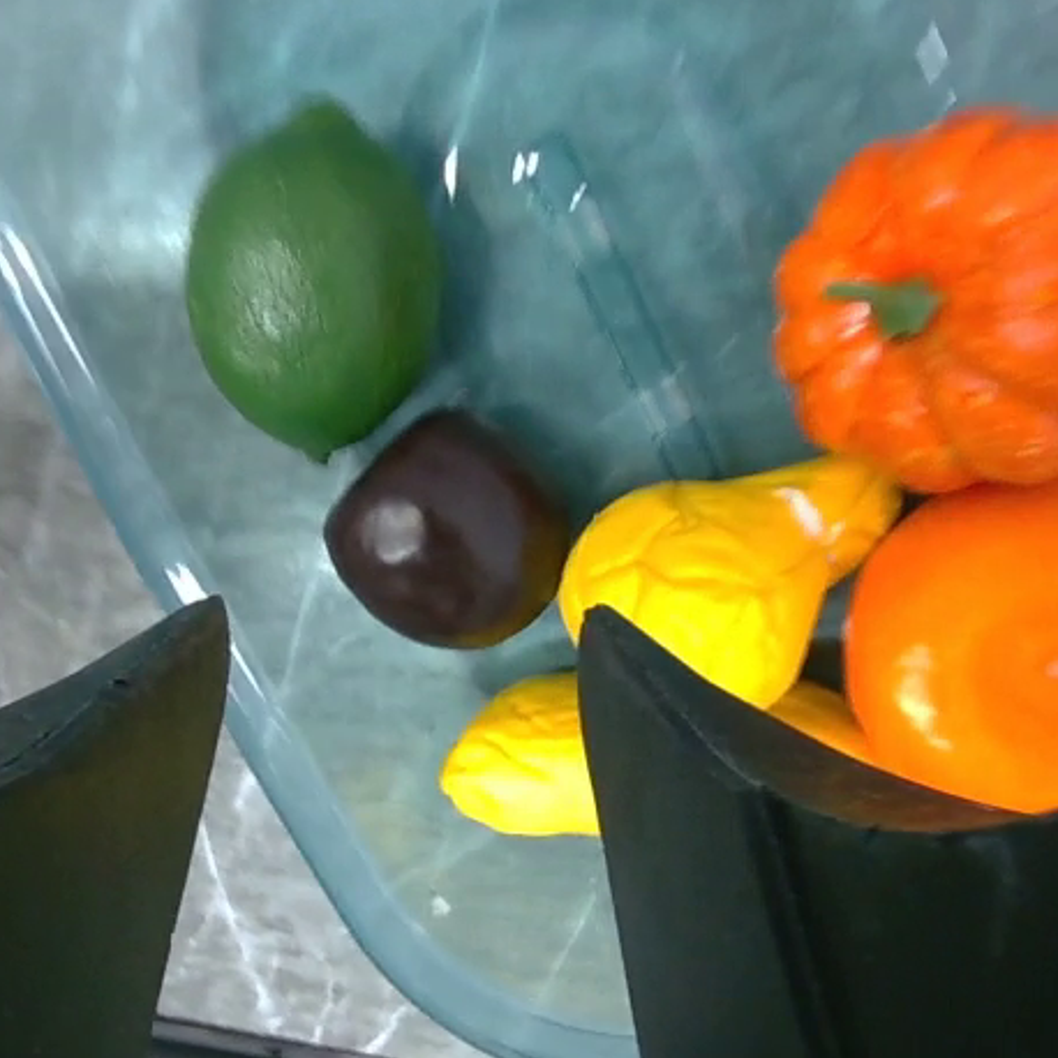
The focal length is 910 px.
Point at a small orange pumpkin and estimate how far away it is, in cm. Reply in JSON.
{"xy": [962, 292], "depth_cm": 17.9}
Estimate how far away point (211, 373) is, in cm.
23.6
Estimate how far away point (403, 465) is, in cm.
23.2
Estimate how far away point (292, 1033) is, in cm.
36.1
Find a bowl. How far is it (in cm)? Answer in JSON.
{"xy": [620, 135], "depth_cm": 24.7}
